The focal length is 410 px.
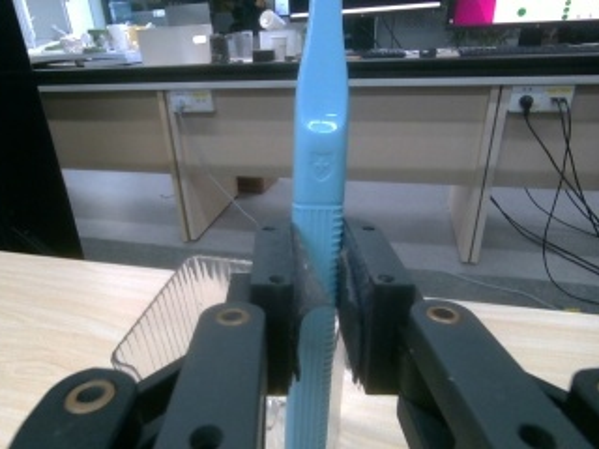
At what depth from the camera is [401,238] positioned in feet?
6.242

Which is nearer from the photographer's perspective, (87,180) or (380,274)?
(380,274)

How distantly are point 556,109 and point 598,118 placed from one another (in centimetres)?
12.5

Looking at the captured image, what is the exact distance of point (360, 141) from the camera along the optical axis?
152.1cm

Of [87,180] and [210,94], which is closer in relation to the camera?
[210,94]

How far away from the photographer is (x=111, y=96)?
158.4 centimetres

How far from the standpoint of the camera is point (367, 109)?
1457mm

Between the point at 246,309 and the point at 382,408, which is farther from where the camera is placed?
the point at 382,408

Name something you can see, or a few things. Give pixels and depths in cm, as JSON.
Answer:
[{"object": "holder", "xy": [180, 313], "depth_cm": 25.9}, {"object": "toothbrush", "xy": [319, 141], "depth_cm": 8.9}]

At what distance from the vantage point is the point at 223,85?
1043mm

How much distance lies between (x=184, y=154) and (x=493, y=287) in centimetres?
131.7

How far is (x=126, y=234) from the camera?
196.7 centimetres

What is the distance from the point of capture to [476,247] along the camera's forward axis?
1667 mm

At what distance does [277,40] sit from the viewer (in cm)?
160.9

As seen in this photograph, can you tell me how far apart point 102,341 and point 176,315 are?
161 millimetres

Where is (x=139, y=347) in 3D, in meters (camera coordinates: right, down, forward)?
(-0.089, 0.068, 0.222)

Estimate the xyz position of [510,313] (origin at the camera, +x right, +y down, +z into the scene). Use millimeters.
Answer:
(195, 83, 387)

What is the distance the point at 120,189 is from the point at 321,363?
2669mm
